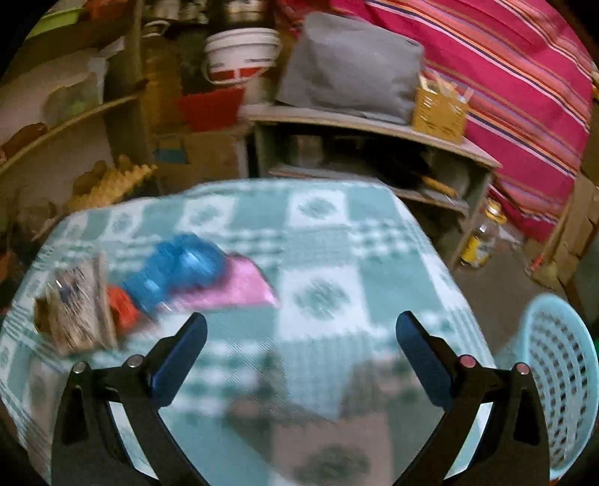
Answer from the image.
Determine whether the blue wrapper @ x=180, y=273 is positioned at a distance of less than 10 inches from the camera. yes
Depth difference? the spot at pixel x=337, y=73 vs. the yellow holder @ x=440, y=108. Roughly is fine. The extra depth of the spot at pixel x=337, y=73 over the yellow holder @ x=440, y=108 is 3 inches.
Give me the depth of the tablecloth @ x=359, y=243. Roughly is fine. The estimated depth of the tablecloth @ x=359, y=243 from the camera is 10 inches.
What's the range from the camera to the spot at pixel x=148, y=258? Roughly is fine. In this image, the depth of the spot at pixel x=148, y=258 is roughly 7 inches.
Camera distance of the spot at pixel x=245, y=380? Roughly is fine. By my estimate, the spot at pixel x=245, y=380 is 6 inches from the camera.
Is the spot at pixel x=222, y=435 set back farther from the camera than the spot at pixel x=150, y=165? no
